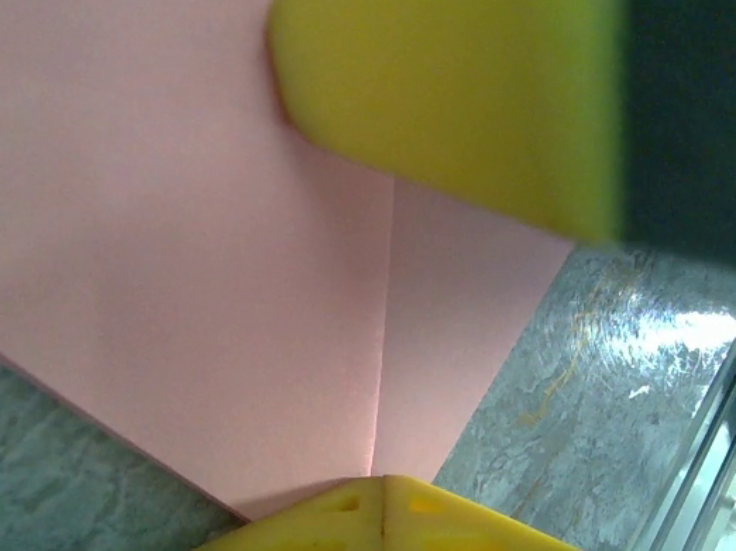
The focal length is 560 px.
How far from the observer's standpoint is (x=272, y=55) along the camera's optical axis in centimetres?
7.2

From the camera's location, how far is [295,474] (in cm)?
8.1

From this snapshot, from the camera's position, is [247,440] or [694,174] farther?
[247,440]

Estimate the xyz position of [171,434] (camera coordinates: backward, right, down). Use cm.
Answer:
(-6.8, -2.5, 2.0)

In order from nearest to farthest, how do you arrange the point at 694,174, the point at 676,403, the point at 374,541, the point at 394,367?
the point at 694,174
the point at 374,541
the point at 394,367
the point at 676,403

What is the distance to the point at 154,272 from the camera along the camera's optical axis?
6.5 cm

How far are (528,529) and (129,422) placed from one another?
2.05 inches

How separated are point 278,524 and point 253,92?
56 millimetres

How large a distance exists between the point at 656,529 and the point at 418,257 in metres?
0.15

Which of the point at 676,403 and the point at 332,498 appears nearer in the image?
the point at 332,498

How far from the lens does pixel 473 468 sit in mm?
111

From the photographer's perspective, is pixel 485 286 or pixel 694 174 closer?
pixel 694 174

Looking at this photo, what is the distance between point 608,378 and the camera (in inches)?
5.73

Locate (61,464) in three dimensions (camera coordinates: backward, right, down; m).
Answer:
(-0.061, -0.035, 0.021)

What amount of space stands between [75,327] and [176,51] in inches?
1.30

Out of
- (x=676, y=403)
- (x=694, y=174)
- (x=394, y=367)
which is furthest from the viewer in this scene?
(x=676, y=403)

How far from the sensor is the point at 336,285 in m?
0.08

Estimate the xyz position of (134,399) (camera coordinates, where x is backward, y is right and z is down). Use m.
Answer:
(-0.065, -0.028, 0.015)

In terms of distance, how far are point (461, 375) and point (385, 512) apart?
0.04m

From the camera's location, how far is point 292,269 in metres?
0.08

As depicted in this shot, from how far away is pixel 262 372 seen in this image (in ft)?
0.25

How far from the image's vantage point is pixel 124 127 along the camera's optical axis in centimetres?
6.1
